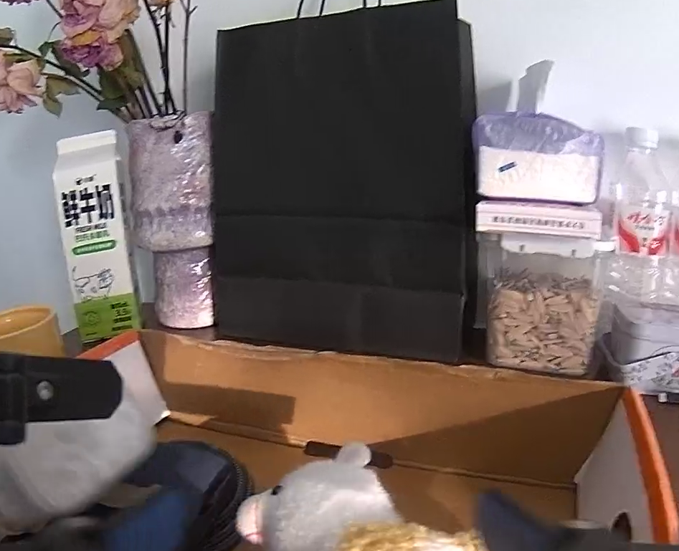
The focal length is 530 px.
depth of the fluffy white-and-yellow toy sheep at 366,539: 6.2 inches.
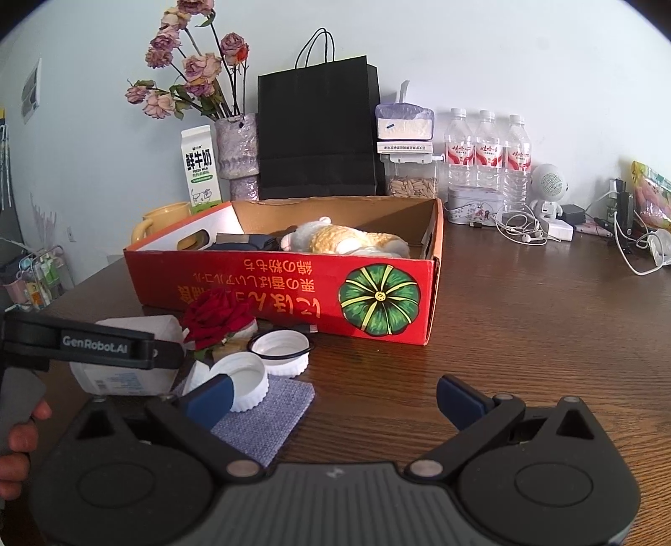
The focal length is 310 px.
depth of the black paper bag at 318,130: 21.7 inches.
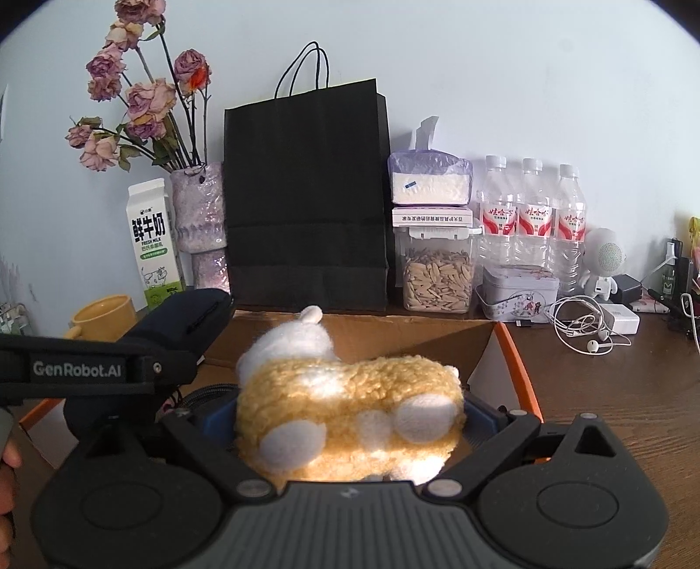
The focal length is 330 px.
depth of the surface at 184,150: 18.1 inches.
